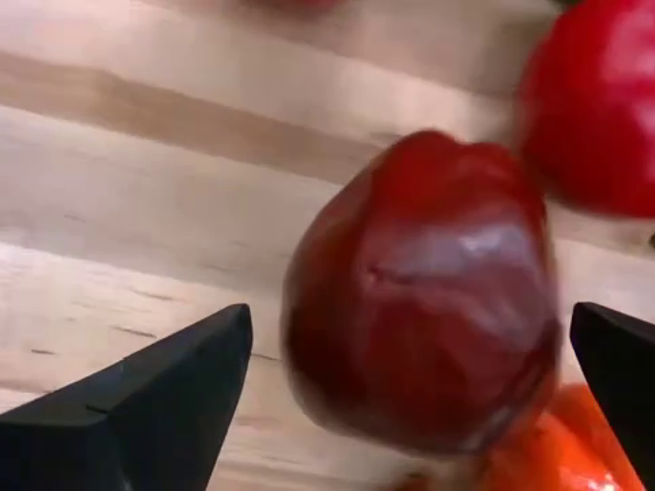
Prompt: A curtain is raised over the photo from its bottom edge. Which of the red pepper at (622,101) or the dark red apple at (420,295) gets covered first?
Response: the dark red apple

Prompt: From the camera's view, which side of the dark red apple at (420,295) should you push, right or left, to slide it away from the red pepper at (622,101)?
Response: right

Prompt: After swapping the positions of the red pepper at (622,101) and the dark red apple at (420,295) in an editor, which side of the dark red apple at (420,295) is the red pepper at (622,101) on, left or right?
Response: left

